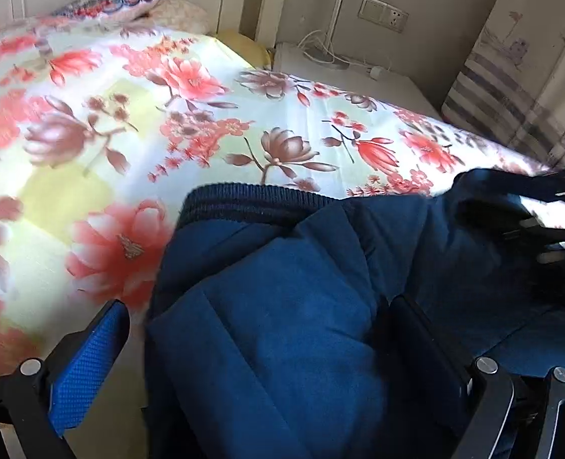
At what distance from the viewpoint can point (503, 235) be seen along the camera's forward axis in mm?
137

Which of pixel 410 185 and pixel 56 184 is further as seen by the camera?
pixel 410 185

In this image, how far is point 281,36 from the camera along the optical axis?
3.022 feet

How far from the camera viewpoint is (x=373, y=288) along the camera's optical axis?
118 millimetres

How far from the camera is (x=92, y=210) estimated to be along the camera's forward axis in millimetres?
172

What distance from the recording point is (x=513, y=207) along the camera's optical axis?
0.13m

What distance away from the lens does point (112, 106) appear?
21.4 centimetres

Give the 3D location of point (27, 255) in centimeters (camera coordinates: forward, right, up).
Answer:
(12.8, -14.0, -1.7)

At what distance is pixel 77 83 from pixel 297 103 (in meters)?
0.23

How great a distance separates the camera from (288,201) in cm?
13.7

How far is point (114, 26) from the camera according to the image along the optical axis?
27.9cm

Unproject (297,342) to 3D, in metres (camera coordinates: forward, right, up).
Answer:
(0.091, 0.005, -0.035)

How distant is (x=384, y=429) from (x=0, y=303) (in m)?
0.18

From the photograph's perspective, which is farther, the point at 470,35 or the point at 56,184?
the point at 470,35

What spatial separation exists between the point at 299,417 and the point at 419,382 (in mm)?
41

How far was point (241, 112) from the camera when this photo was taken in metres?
0.30

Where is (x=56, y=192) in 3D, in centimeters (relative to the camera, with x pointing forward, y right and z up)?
(15.5, -14.1, 2.2)

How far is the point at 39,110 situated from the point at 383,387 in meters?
0.27

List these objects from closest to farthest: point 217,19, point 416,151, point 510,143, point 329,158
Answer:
point 329,158 < point 416,151 < point 510,143 < point 217,19

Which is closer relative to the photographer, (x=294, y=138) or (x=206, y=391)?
(x=206, y=391)

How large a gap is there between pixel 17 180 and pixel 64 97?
91mm

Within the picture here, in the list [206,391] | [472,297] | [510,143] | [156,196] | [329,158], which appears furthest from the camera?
[510,143]

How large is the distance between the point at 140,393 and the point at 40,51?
32.6 centimetres
